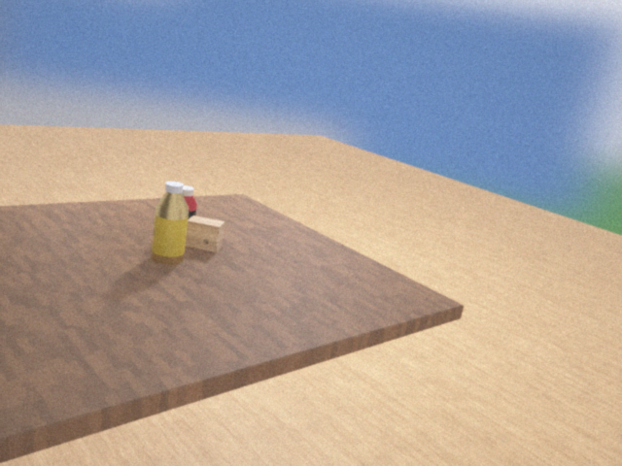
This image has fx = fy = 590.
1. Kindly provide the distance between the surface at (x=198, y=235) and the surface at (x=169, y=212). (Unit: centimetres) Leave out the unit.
12.8
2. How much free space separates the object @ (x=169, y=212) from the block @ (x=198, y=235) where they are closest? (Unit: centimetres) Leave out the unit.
4.8
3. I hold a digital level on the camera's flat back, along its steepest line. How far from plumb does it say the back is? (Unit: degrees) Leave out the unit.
18
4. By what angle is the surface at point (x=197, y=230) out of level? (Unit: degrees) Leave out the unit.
90
